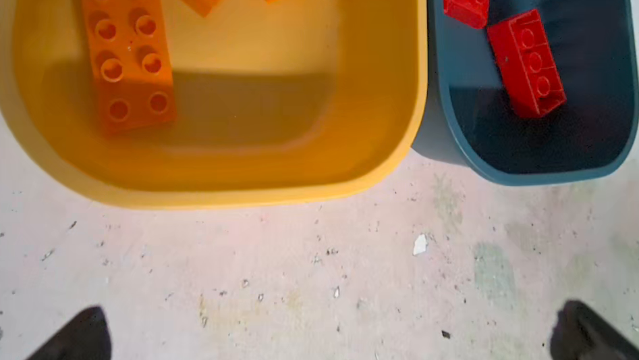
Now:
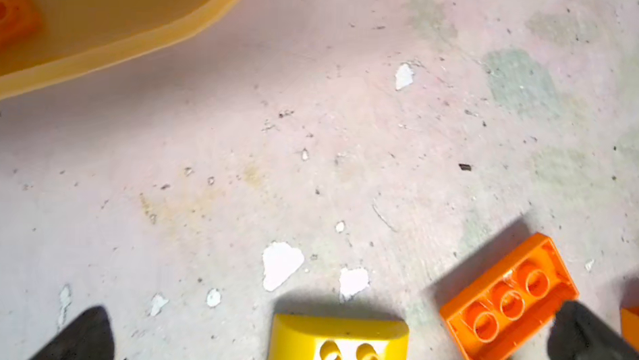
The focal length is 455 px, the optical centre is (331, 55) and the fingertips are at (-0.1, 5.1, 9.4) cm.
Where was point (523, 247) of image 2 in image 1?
out of view
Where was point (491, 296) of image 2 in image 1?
out of view
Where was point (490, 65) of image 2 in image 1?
[477, 252]
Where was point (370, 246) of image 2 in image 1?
out of view
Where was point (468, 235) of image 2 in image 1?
out of view
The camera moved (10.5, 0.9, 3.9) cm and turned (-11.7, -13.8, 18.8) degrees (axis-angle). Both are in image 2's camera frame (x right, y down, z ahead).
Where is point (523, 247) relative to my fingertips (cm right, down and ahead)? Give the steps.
Match in image 1: out of view, so can't triangulate
Depth by eye ≈ 22.3 cm
Right of the camera ≈ 9.4 cm
Down from the camera ≈ 8.7 cm
From the fingertips = (right, down, depth) - fingertips = (9.4, 8.7, 22.3) - (-0.1, 5.1, 9.4) = (9.5, 3.6, 12.9) cm
Between the fingers? no
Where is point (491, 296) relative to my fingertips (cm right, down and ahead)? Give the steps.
Match in image 1: out of view, so can't triangulate
Depth by eye ≈ 22.2 cm
Right of the camera ≈ 7.8 cm
Down from the camera ≈ 10.9 cm
From the fingertips = (right, down, depth) - fingertips = (7.8, 10.9, 22.2) - (-0.1, 5.1, 9.4) = (7.9, 5.8, 12.8) cm
Between the fingers? no
